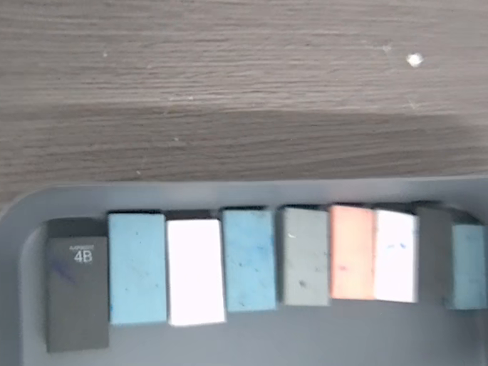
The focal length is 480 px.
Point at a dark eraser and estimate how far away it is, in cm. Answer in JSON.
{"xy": [75, 256], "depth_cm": 20.1}
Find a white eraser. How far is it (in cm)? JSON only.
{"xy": [194, 236], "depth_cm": 21.4}
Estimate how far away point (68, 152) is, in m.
0.213
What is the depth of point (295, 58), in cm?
25.6
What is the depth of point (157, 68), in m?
0.229
